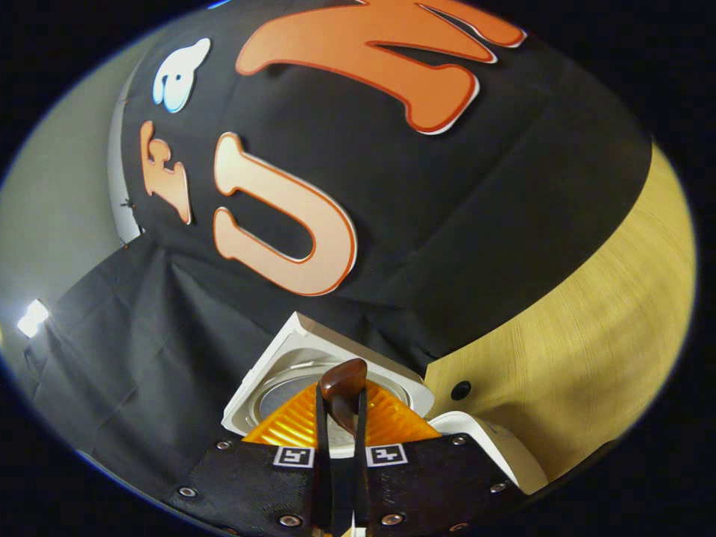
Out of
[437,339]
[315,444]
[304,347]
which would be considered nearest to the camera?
[315,444]

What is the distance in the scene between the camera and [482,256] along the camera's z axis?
1.030ft

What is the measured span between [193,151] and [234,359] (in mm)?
677

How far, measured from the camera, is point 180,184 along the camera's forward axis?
39.7 cm

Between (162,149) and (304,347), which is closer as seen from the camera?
(304,347)

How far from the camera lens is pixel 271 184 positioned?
1.041 ft

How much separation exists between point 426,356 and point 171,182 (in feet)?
2.729

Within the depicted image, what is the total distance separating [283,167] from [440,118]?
0.712 ft

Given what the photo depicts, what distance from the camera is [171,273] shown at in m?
0.707

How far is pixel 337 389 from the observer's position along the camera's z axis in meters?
0.111

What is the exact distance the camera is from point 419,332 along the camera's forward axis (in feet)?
1.617

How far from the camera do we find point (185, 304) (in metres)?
0.680

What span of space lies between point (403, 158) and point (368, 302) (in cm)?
29.8

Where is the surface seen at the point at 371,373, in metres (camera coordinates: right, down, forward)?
(0.015, 0.116, 0.214)

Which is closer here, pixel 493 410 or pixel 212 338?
pixel 493 410

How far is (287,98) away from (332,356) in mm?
347

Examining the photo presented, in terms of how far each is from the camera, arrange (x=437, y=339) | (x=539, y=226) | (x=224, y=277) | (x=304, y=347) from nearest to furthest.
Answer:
1. (x=304, y=347)
2. (x=539, y=226)
3. (x=437, y=339)
4. (x=224, y=277)

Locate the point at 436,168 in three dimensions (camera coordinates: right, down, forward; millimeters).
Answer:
(94, -133, 247)

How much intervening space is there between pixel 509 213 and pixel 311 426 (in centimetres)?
32.3

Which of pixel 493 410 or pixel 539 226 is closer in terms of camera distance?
pixel 539 226

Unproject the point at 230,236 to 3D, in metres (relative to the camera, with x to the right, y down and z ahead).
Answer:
(-0.261, -0.078, 0.440)

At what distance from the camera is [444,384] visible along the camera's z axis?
49.6cm

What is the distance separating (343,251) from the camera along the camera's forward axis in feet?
1.198
